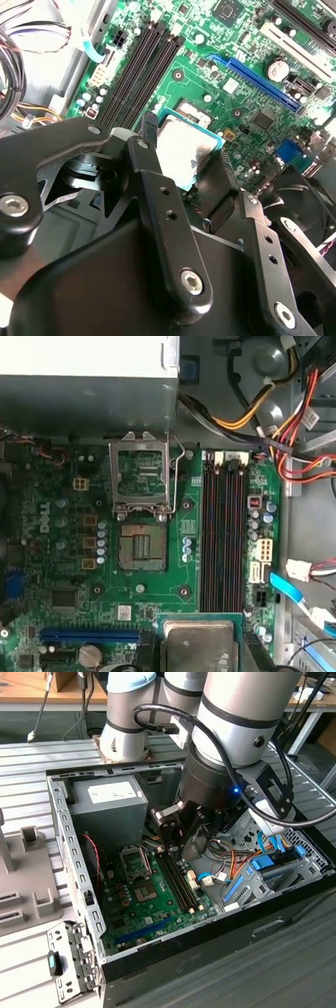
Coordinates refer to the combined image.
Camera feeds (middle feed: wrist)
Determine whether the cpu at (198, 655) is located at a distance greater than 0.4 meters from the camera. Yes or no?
no
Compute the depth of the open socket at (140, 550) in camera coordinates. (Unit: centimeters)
30.1 centimeters
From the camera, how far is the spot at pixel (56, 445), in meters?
0.306 meters
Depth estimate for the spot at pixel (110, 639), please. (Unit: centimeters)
29.0 centimeters
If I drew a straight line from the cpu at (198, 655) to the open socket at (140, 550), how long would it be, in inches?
6.2 inches
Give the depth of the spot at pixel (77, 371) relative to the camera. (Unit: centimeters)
16.2 centimeters
